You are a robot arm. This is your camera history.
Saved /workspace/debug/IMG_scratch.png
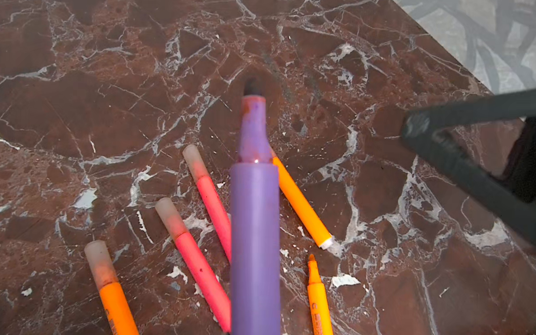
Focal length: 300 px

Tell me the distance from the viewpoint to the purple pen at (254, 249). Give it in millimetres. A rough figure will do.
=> 84 millimetres
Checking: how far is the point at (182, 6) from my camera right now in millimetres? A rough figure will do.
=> 415 millimetres
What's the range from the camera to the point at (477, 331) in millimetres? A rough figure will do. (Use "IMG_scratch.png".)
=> 284 millimetres
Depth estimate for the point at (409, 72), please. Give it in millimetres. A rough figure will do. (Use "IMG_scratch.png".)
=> 463 millimetres
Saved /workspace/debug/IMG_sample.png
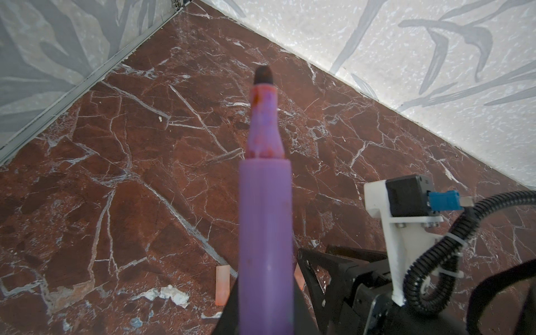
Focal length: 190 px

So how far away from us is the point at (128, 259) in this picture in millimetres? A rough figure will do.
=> 202 millimetres
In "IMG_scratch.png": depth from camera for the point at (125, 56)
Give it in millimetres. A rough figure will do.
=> 350 millimetres
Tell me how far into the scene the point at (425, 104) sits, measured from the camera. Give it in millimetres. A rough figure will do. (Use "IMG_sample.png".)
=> 469 millimetres
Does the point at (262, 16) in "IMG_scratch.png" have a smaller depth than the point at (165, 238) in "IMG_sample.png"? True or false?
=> false
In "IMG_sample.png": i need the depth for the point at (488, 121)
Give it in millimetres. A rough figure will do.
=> 456 millimetres
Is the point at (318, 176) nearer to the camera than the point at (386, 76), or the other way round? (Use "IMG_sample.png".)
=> the point at (318, 176)
